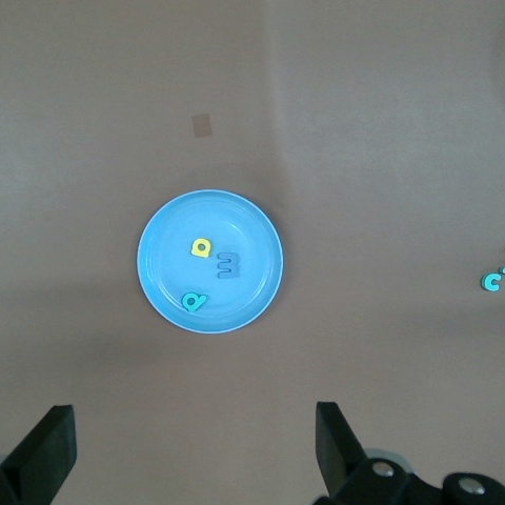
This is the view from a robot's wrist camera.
1. How wide is the blue plate, so I know how far to open the claw? A rough figure will do. Say it as you would aloud.
twenty centimetres
